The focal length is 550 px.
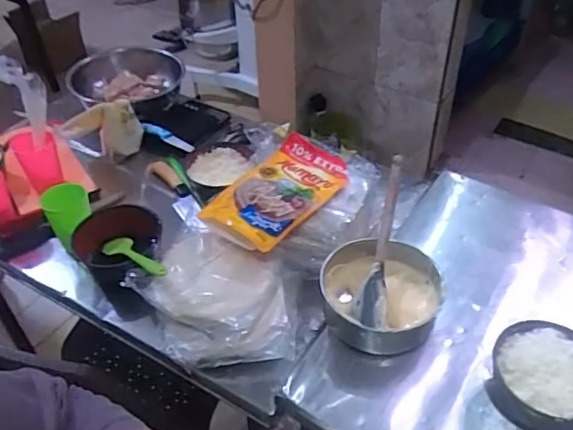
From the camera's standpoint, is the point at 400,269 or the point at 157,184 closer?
the point at 400,269

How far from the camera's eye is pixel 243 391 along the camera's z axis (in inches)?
31.34

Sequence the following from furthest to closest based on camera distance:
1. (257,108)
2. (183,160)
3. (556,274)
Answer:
(257,108)
(183,160)
(556,274)

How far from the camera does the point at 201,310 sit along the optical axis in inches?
30.55

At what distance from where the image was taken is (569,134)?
7.273 feet

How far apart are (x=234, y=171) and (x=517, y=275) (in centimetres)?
53.5

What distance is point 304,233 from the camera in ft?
2.915

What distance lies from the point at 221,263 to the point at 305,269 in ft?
0.464

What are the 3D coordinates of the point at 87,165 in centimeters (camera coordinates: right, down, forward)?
(-40.2, -10.1, 113.7)

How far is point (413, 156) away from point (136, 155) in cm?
110.3

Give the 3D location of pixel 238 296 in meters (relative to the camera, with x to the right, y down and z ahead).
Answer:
(-0.070, 0.118, 0.807)

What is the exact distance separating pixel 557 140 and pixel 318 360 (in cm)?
184.7

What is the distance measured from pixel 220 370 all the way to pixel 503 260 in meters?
0.488

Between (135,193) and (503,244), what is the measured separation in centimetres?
70.4

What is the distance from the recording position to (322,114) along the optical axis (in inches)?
78.35

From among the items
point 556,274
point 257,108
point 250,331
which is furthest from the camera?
point 257,108

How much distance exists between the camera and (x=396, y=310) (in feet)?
2.631

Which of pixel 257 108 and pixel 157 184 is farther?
pixel 257 108

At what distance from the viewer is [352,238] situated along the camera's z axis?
2.907 feet

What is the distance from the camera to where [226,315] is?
775 mm

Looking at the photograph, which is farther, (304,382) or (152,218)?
(152,218)

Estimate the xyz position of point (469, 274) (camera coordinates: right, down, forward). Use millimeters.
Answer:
(296, 97, 882)

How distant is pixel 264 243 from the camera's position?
2.659ft
